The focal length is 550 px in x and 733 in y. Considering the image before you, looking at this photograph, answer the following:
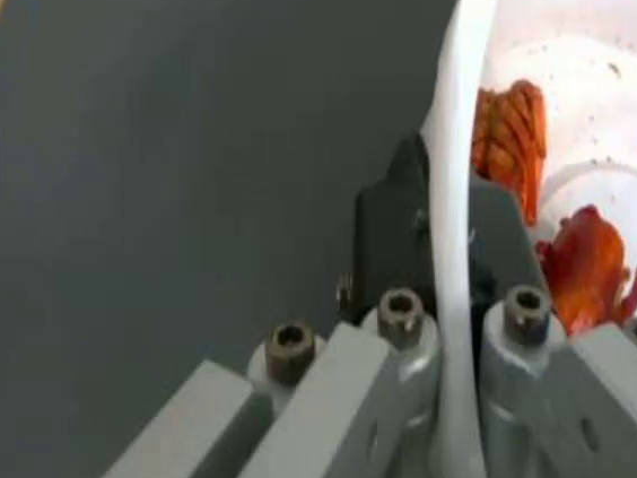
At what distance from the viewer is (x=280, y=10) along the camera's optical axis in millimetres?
218

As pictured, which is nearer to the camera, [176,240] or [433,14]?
[176,240]

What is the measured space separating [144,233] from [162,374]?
0.116ft

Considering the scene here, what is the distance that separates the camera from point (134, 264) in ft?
0.612

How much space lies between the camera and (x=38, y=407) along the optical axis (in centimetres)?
17.3

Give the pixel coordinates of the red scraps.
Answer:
[583, 263]

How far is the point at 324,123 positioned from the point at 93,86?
0.269 ft

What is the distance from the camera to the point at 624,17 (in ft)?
0.659

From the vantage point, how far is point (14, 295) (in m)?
0.178

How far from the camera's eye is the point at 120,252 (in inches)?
7.34

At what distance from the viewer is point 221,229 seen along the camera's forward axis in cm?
19.4

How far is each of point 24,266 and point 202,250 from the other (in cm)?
5.3

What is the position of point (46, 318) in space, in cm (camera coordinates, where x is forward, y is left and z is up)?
(17.8, 8.2, -1.8)

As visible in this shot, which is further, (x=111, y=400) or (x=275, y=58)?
(x=275, y=58)

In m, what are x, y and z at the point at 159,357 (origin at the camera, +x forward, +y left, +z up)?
(0.182, 0.049, -0.028)

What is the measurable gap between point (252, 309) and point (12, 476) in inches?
2.95

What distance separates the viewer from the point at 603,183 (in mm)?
200
